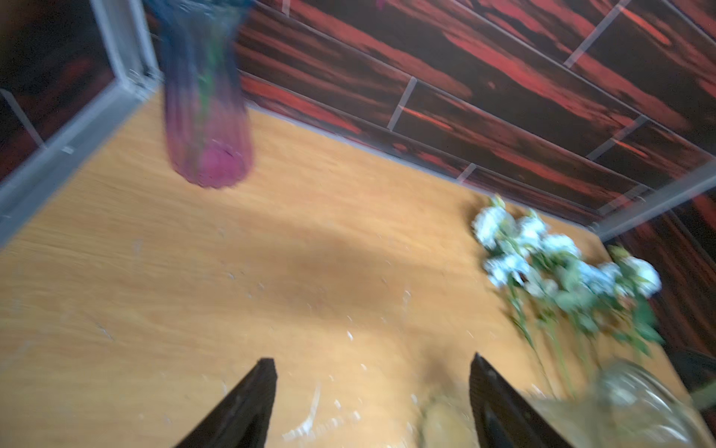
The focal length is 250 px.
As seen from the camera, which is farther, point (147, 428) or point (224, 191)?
point (224, 191)

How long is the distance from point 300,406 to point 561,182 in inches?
28.34

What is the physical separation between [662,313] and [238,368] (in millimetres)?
922

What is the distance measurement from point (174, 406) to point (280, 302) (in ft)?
0.42

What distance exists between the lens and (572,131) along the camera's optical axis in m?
0.52

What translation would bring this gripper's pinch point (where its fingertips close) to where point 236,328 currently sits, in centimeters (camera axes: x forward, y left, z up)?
(18.8, 14.7, -5.7)

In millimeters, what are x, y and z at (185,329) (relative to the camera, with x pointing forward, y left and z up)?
(265, 193, -102)

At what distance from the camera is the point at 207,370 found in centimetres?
25.4

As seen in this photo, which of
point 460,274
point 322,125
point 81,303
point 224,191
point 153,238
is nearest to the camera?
point 81,303

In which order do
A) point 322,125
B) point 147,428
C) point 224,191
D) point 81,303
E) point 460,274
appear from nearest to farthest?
point 147,428 → point 81,303 → point 224,191 → point 460,274 → point 322,125

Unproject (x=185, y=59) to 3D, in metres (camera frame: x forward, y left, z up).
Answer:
(0.243, 0.176, 0.152)

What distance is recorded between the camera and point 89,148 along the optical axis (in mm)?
326

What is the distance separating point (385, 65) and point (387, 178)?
188 millimetres

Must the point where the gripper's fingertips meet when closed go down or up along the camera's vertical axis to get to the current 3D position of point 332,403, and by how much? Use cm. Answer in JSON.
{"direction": "down", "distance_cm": 13.4}

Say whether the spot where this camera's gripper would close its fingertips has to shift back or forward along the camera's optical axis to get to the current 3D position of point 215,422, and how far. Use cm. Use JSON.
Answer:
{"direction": "back", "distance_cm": 3.2}

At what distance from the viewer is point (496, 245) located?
49.6 cm

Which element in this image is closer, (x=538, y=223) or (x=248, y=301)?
(x=248, y=301)

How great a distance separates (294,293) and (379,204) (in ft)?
0.73

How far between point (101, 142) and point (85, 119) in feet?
0.28

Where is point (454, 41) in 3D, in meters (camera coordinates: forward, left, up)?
(0.394, -0.138, 0.273)

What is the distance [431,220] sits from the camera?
50.4cm

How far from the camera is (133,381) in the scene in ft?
0.76

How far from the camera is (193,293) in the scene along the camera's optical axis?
0.935ft

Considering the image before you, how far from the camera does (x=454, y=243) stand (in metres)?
0.50

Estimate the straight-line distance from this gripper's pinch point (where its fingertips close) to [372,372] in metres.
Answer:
0.25

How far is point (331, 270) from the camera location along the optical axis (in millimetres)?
364

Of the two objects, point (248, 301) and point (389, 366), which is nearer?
point (248, 301)
